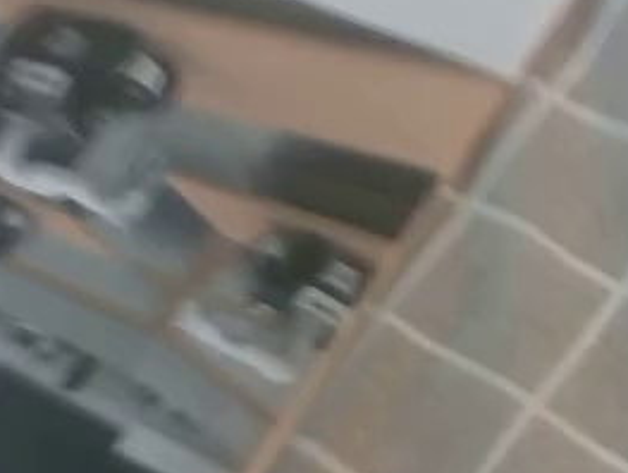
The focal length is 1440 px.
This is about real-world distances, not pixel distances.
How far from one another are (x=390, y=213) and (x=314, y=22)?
0.236 feet

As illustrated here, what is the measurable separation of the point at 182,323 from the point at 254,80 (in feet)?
0.26

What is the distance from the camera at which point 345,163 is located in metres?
0.39

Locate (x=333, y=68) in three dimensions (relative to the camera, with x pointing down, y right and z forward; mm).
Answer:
(-47, 5, 410)

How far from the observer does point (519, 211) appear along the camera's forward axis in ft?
1.23

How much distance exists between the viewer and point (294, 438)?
0.35 meters

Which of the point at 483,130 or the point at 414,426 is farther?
the point at 483,130

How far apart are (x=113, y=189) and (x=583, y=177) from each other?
12.9cm

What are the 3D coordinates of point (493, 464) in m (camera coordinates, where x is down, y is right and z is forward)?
(0.054, 0.043, 0.341)

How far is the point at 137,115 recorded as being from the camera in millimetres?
417

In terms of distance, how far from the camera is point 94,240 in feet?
1.30

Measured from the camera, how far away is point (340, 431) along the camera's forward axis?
0.35m

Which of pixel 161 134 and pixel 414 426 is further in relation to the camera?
pixel 161 134

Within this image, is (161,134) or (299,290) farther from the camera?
(161,134)

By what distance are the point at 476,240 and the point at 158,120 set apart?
10.1 cm

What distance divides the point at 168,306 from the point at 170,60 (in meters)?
0.08

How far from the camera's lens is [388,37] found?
412 mm

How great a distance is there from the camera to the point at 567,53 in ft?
1.31

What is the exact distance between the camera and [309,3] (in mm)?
425

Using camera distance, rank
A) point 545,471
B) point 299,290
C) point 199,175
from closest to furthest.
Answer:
point 545,471
point 299,290
point 199,175

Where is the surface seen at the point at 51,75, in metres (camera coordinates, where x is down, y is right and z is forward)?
(-0.047, -0.078, 0.432)

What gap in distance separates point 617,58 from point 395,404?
0.380 ft

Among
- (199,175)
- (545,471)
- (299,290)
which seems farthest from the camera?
(199,175)
